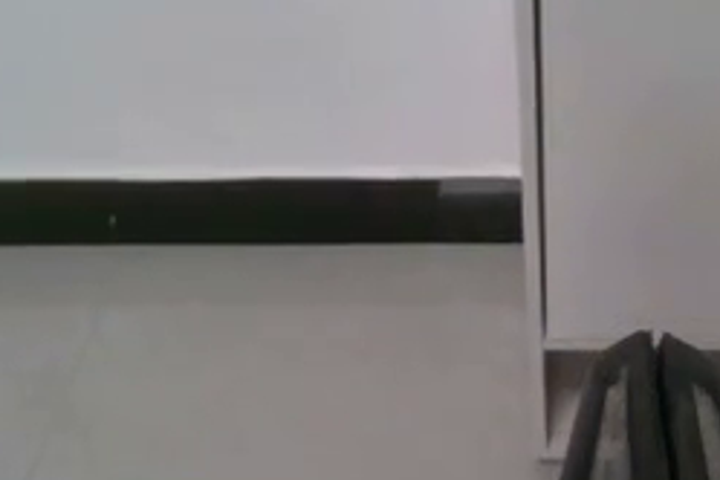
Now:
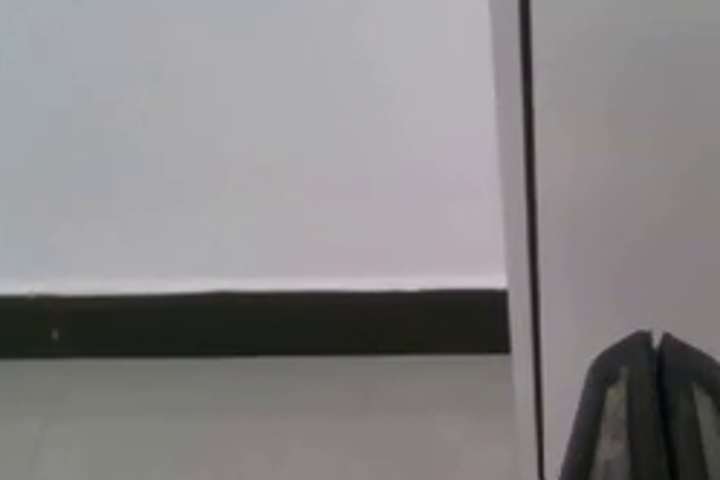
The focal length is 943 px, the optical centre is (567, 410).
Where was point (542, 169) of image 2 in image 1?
out of view
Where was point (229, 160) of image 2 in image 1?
[274, 53]
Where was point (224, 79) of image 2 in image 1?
out of view
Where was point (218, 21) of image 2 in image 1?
out of view
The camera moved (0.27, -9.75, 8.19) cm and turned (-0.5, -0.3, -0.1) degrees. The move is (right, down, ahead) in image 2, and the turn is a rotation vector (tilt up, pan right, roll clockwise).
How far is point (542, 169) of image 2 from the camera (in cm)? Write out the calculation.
In image 1: out of view, so can't triangulate
Depth ≈ 27.1 cm
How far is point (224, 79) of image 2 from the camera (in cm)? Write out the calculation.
In image 1: out of view, so can't triangulate
Depth ≈ 48.5 cm
